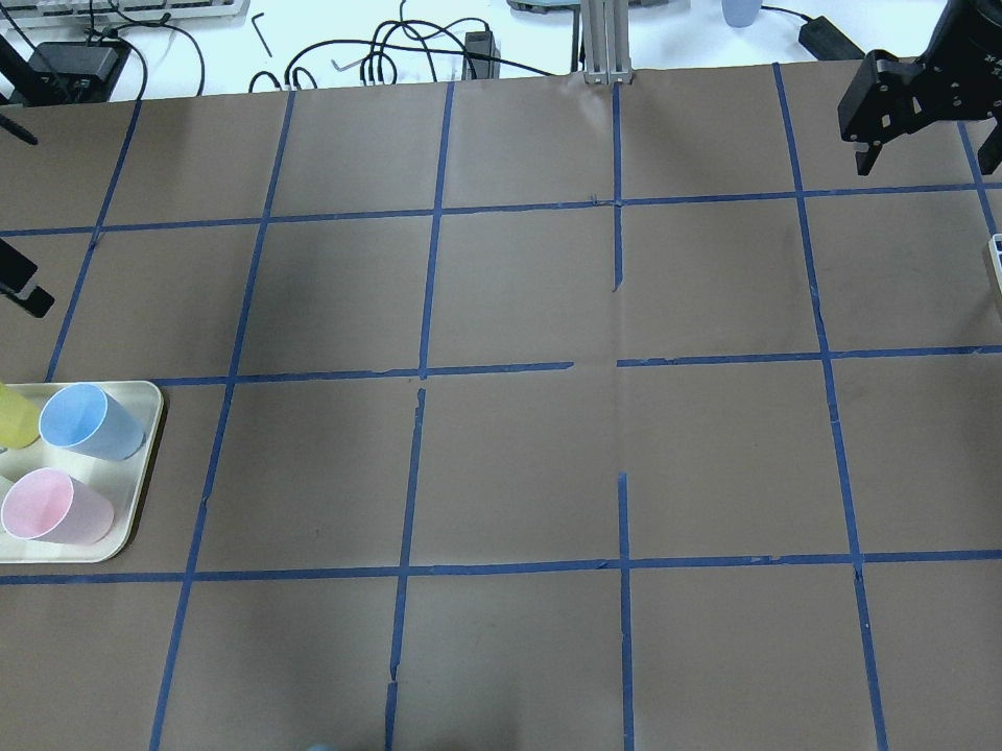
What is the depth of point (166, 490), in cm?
85.1
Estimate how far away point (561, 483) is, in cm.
82.6
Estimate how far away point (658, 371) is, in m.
0.874
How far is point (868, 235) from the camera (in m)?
0.944
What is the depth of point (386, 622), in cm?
77.3
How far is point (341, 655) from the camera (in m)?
0.763
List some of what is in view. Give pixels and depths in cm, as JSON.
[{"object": "pink cup", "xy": [48, 504], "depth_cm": 81.0}, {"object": "black power adapter", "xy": [819, 37], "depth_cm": 116.3}]
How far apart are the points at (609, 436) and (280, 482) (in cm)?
38.3
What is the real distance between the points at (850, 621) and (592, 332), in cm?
43.5
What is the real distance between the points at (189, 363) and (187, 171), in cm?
31.8
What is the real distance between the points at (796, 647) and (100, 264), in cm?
100.6
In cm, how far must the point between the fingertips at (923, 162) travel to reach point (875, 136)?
7.1
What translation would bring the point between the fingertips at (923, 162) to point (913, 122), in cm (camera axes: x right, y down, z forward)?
-3.6, -0.6, -6.8
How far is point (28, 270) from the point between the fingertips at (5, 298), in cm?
8.9
